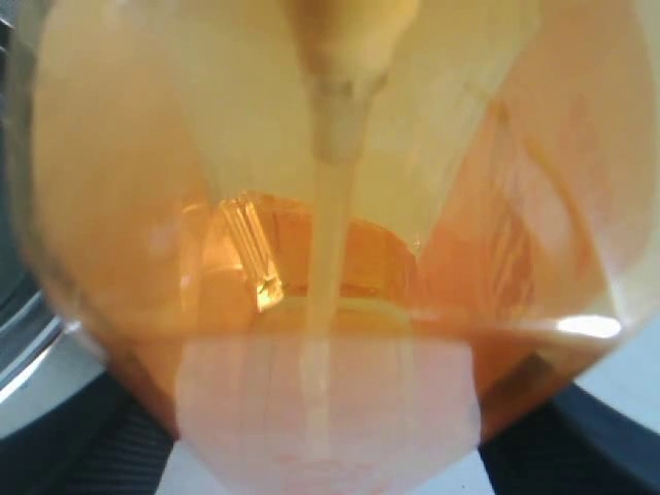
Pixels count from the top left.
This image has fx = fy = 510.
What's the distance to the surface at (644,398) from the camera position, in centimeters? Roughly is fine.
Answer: roughly 33 cm
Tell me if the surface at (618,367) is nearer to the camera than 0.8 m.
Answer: yes
